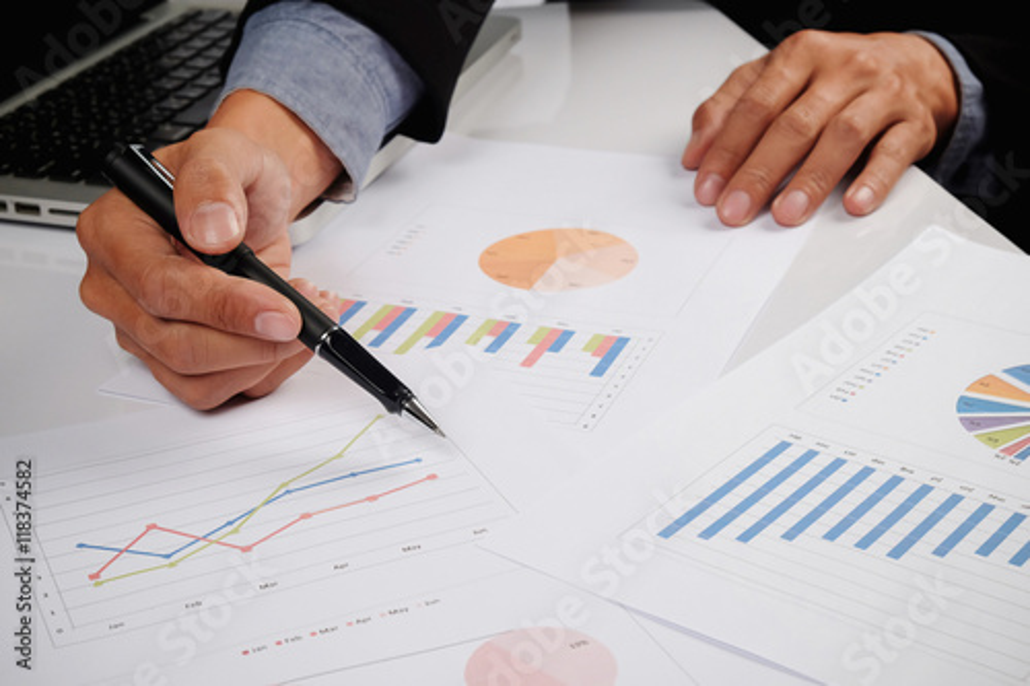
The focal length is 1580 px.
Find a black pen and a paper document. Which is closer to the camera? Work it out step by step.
Black pen: at (254, 268), depth ≈ 59.3 cm
Paper document: at (551, 277), depth ≈ 66.2 cm
Comparison: 59.3 < 66.2
Closer: black pen
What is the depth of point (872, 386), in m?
0.575
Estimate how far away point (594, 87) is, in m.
0.845
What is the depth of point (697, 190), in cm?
71.5
